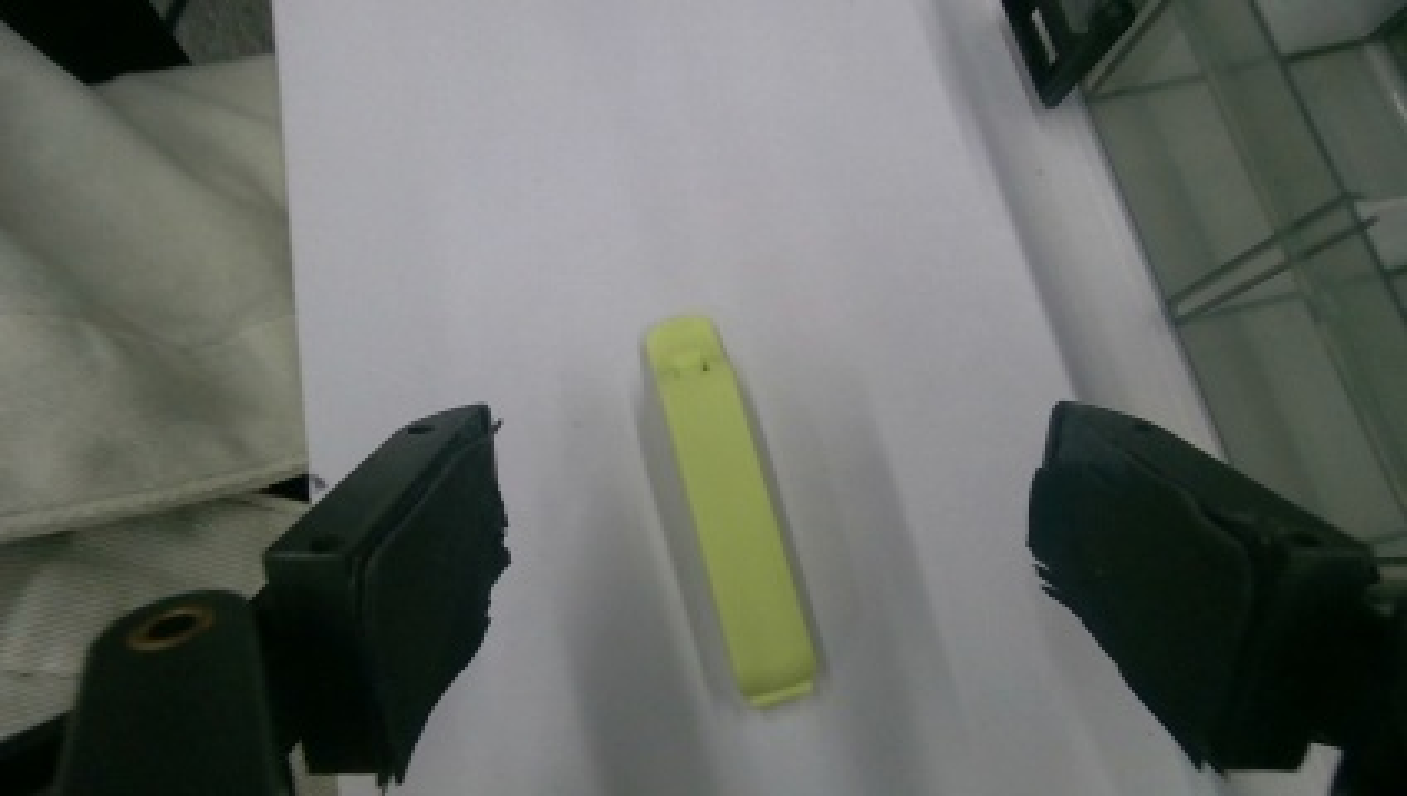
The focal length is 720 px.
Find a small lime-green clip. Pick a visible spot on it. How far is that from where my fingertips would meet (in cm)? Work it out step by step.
Where the fingertips would meet: at (759, 439), depth: about 11.2 cm
Small lime-green clip: at (705, 416), depth: about 12.4 cm
Ahead = object depth - fingertip depth = 12.4 - 11.2 = 1.2 cm
Right of the fingertips: about -0.8 cm
Down from the fingertips: about -0.3 cm
Straight-line distance = sqrt(ahead^2 + right^2 + down^2) = sqrt(1.2^2 + (-0.8)^2 + (-0.3)^2) = 1.5 cm
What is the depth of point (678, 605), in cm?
12.5
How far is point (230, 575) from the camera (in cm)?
14.3
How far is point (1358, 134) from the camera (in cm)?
14.3
